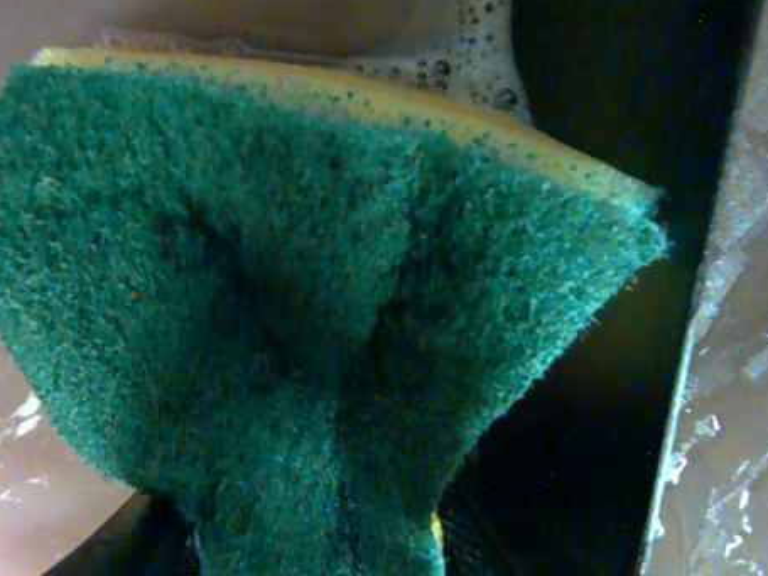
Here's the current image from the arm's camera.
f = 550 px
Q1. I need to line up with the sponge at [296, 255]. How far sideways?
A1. 2 millimeters to the left.

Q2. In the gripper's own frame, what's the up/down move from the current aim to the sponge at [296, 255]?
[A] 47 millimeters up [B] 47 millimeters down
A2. [A]

